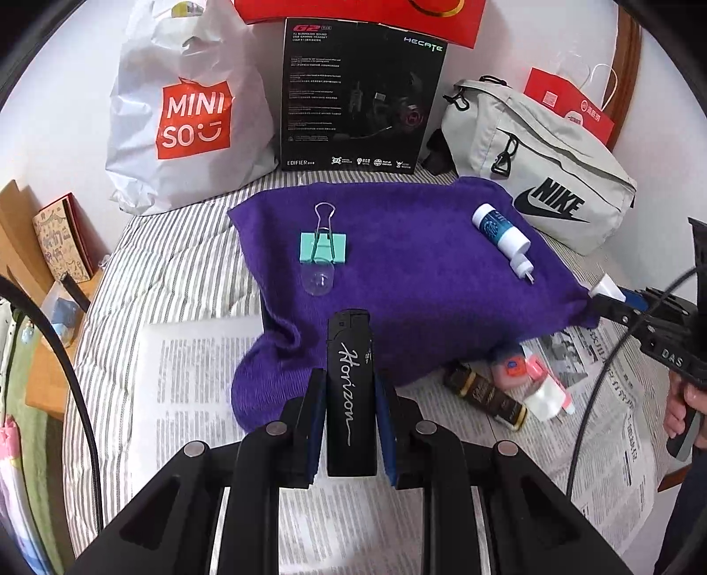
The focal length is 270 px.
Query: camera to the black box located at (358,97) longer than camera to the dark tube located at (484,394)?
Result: yes
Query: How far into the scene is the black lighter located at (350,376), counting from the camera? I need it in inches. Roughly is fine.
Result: about 5 inches
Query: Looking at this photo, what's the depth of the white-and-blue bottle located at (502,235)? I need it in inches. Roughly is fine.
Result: about 11 inches
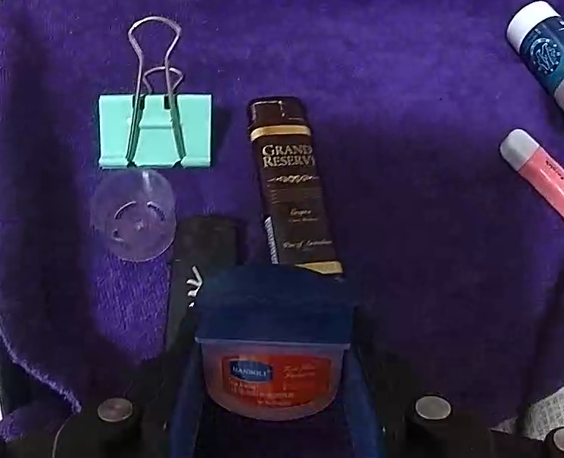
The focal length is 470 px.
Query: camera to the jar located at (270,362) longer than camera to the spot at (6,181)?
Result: no
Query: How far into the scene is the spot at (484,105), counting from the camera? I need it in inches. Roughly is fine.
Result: about 8 inches
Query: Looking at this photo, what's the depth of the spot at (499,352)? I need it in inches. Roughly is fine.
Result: about 6 inches
